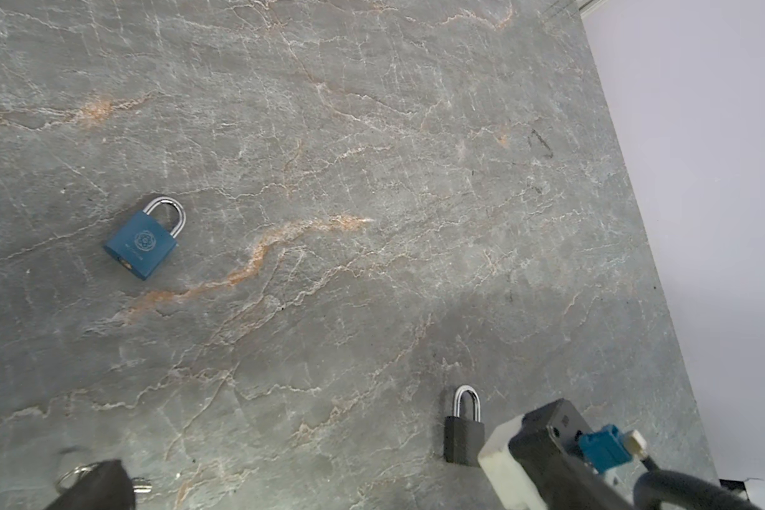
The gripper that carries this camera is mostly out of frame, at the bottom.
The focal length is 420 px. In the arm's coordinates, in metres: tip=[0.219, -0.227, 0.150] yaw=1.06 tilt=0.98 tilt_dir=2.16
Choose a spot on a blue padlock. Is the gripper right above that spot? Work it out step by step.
Blue padlock: pixel (142, 244)
Where the gripper would land: (164, 455)
Offset right in the picture ≈ -0.026 m
Offset up in the picture ≈ 0.091 m
Picture right, in the arm's axes = (cos(yaw), sin(yaw)) = (cos(1.06), sin(1.06)) = (0.489, 0.872)
Picture up, in the arm's axes = (-sin(yaw), cos(yaw)) = (-0.872, 0.489)
Move = offset right · picture right + offset up · picture up = -0.026 · (0.489, 0.872) + 0.091 · (-0.872, 0.489) = (-0.092, 0.022) m
Target = tip + move = (0.219, -0.227) + (-0.092, 0.022) = (0.127, -0.205) m
Distance to move = √((-0.092)² + 0.022²) = 0.095 m
Lined up (within 0.02 m)? 0.095 ≥ 0.02, so no
